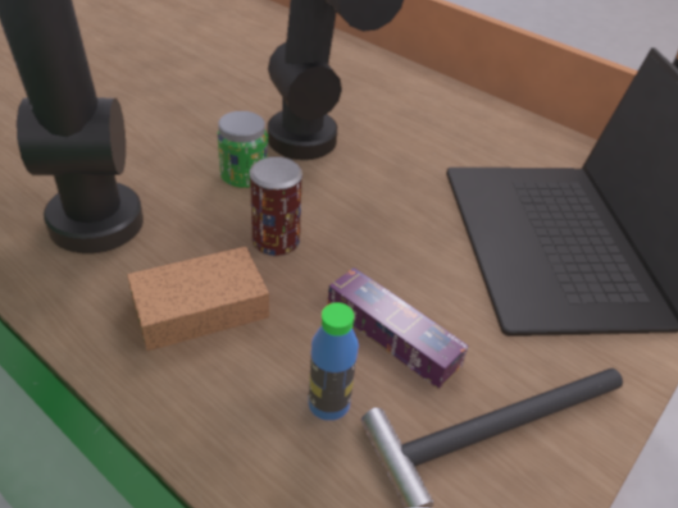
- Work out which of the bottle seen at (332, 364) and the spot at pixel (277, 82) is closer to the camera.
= bottle seen at (332, 364)
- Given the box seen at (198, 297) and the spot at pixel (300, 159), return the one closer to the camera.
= box seen at (198, 297)
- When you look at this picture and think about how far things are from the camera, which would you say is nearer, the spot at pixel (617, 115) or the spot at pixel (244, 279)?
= spot at pixel (244, 279)
